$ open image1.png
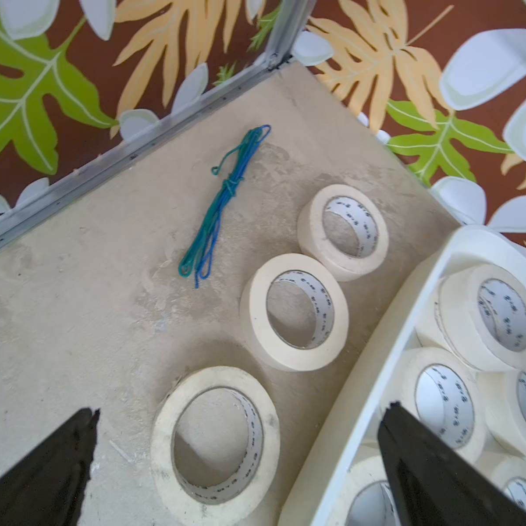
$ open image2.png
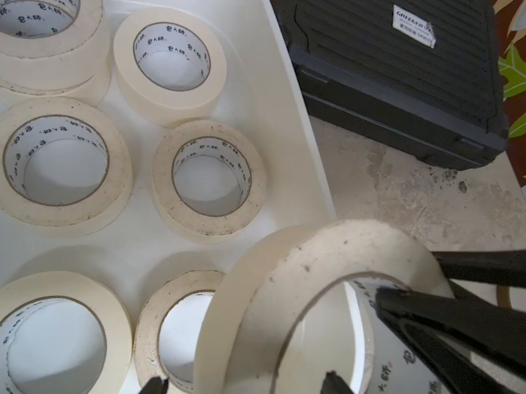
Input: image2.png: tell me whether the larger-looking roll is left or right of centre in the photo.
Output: left
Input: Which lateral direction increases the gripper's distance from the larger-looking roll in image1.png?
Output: left
